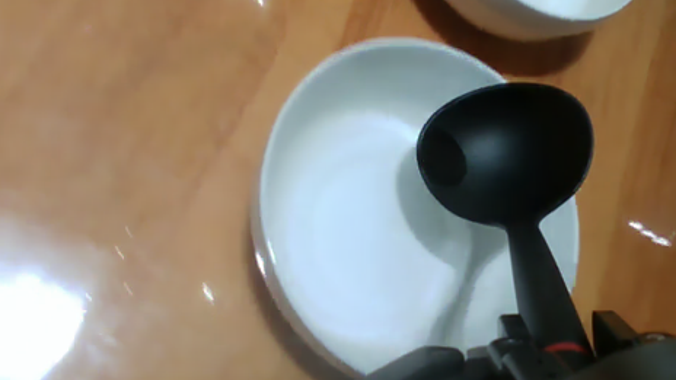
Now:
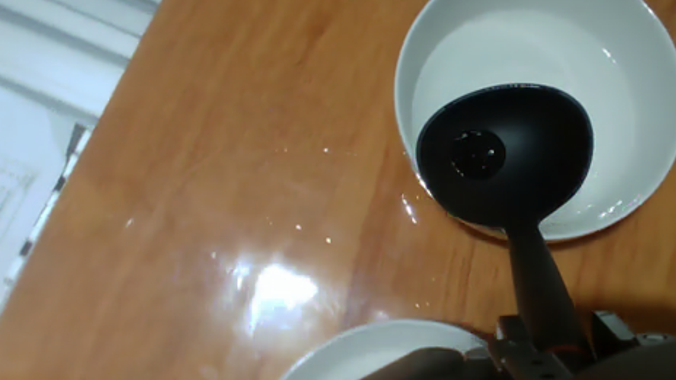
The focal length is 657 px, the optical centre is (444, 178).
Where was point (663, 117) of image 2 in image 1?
out of view
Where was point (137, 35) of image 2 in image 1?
out of view
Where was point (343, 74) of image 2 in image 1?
out of view
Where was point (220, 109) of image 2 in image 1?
out of view
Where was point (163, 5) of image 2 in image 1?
out of view
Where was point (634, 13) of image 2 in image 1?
out of view
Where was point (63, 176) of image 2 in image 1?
out of view
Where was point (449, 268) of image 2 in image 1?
hidden
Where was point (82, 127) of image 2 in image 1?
out of view
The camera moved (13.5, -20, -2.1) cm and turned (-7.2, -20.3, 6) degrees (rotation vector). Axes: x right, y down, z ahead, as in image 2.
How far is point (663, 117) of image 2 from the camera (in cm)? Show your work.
In image 1: out of view, so can't triangulate
Estimated depth: about 42.2 cm
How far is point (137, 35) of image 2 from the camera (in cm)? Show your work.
In image 1: out of view, so can't triangulate
Estimated depth: about 46.6 cm
